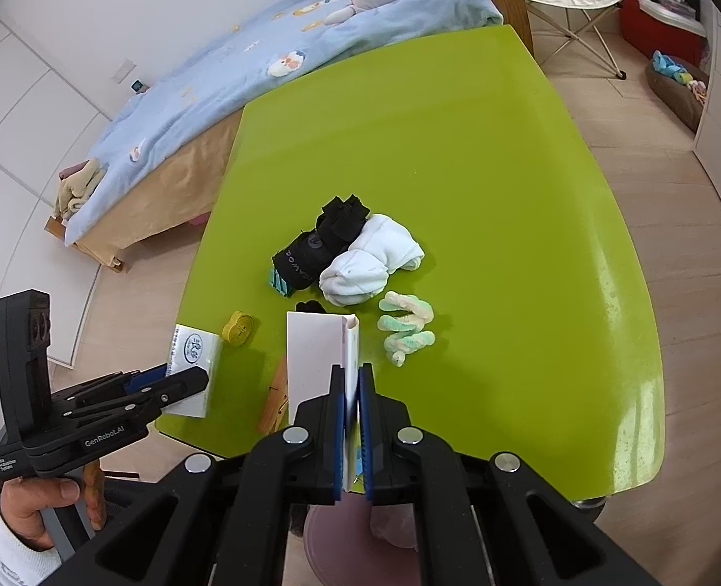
Operator: Is it the case that pixel (x=448, y=483) lies farther from the camera than pixel (x=403, y=58)? Yes or no?
Robot: No
Operator: Pixel (x=318, y=112) and pixel (x=149, y=461): distance? Answer in a sentence.
Robot: I'd say 112.2 cm.
Operator: Please report the distance between the lens and pixel (x=267, y=173). Tell me briefly.
Robot: Close to 35.7 cm.
Operator: Estimate depth: pixel (x=318, y=112). Tell me briefly.
Robot: 37.4 cm from the camera.
Operator: Please identify which of pixel (x=149, y=461) and pixel (x=577, y=403) is nearest the camera. Answer in a sentence.
Robot: Pixel (x=577, y=403) is in front.
Operator: What's the distance to pixel (x=444, y=370) from the camera position? Answer in a sentence.
Robot: Pixel (x=444, y=370) sits about 18.5 cm away.
